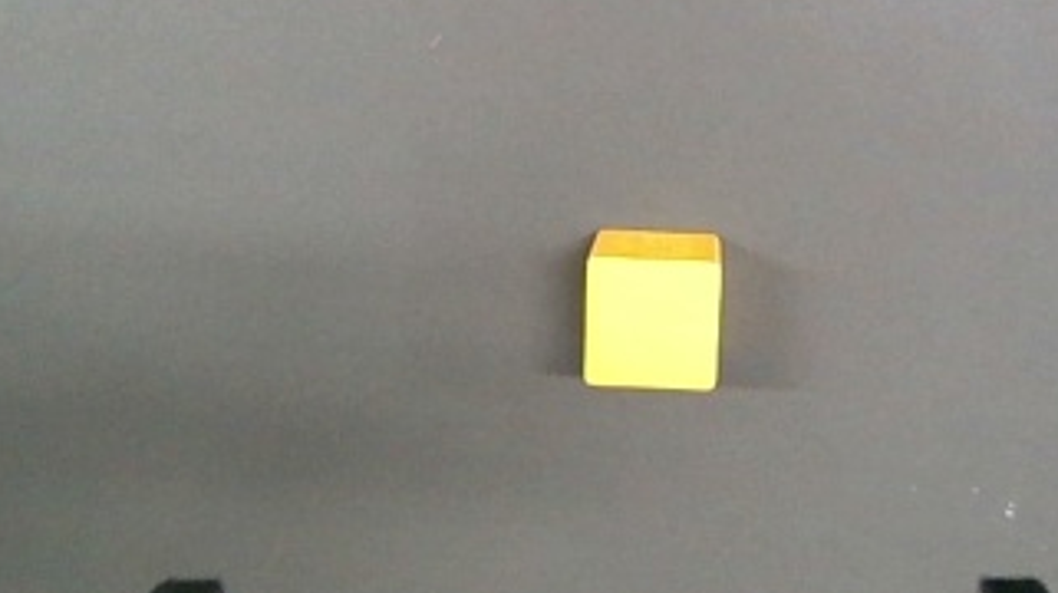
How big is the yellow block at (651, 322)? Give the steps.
Actual size ≈ 6.1 cm
Endpoints: (648, 391), (656, 233)
Size in the image = √((656 - 648)² + (391 - 233)²) = 158 px
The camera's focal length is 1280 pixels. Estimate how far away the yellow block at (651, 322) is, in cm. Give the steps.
Distance = focal length × actual size / size in the image = 1280 × 6.1 / 158 = 49.4 cm
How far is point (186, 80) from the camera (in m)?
0.515
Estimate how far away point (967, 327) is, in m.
0.528
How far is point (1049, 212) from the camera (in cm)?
52.0
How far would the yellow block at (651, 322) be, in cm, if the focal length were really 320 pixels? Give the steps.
Distance = focal length × actual size / size in the image = 320 × 6.1 / 158 = 12.4 cm
